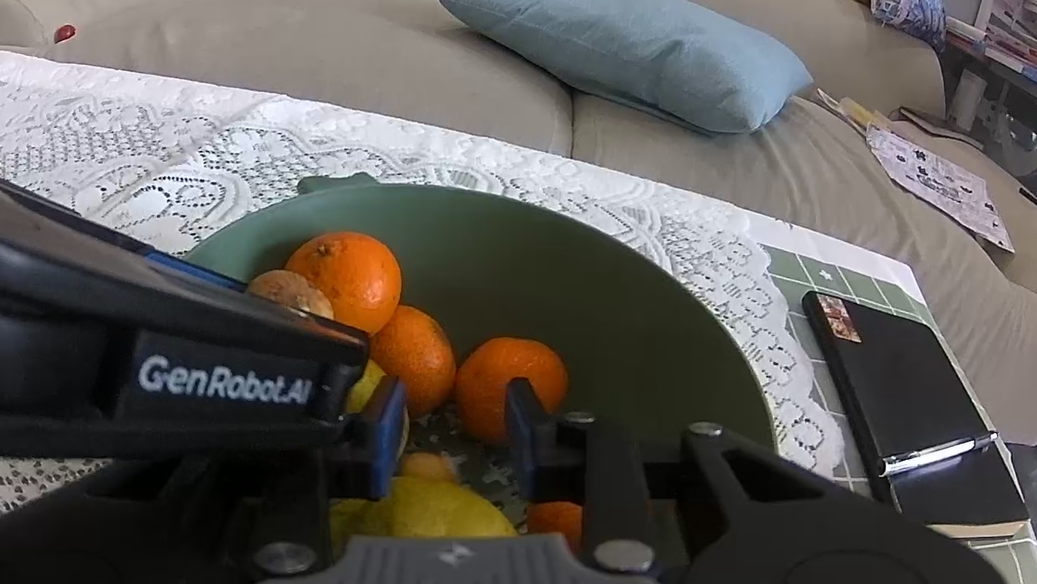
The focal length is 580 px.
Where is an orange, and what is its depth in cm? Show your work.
Location: (484, 385)
Edges: (458, 415), (555, 352)
Size in pixels = √((555 − 458)² + (415 − 352)²) = 116 px
True size ≈ 4.5 cm
Depth = focal length × true size ÷ size in pixels = 580 × 4.5 ÷ 116 = 22.5 cm
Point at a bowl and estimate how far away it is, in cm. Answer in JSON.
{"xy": [588, 273], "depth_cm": 23.2}
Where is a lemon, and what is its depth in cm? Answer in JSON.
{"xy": [434, 508], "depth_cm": 13.9}
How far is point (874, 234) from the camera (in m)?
0.540
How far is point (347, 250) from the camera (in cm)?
20.0
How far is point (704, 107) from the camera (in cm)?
57.8
